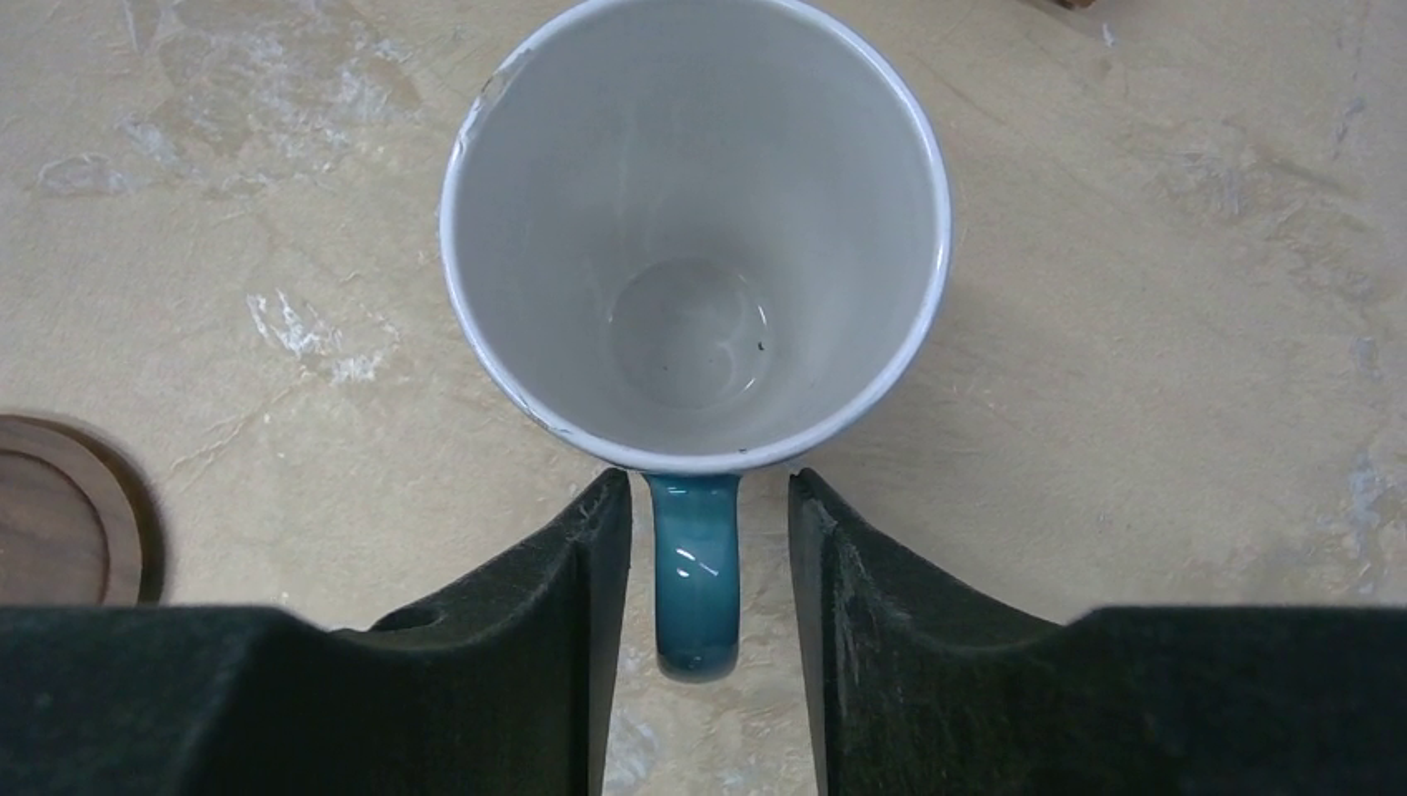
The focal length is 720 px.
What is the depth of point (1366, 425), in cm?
23.4
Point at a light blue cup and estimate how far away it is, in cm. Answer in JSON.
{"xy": [696, 216], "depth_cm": 18.7}
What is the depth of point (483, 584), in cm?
8.8
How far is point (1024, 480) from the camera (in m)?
0.225
